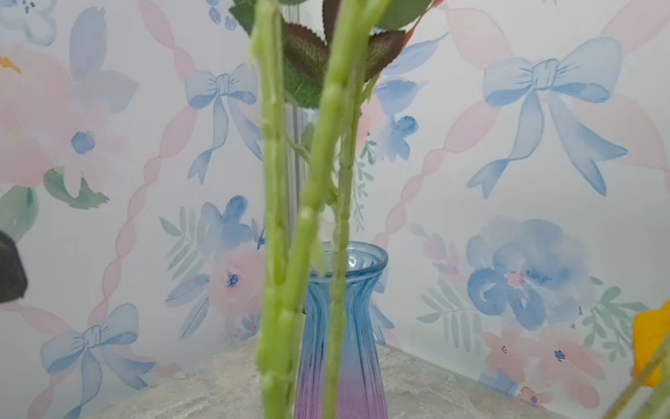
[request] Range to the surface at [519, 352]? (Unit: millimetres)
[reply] 657
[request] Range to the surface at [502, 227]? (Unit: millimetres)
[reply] 653
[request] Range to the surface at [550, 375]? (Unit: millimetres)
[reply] 634
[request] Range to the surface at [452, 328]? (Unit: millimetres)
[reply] 723
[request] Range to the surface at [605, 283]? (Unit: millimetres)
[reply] 579
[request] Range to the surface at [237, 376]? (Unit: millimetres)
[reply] 682
